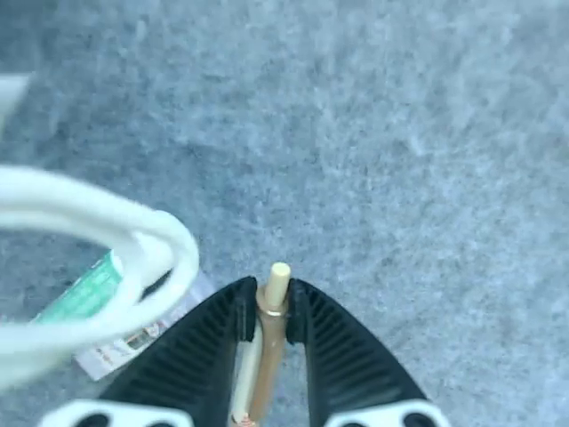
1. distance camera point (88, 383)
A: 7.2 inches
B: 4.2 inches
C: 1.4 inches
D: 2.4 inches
A
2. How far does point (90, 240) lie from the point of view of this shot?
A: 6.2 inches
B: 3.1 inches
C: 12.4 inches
A
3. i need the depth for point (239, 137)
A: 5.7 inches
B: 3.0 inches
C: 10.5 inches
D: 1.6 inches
A
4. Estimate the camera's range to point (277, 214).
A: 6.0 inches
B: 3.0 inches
A
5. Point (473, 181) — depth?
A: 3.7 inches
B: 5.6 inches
B
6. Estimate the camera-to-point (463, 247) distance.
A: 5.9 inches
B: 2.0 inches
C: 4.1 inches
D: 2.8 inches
A
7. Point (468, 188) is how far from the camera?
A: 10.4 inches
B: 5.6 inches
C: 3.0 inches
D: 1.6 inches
B
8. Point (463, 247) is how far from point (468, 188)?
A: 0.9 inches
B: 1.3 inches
A
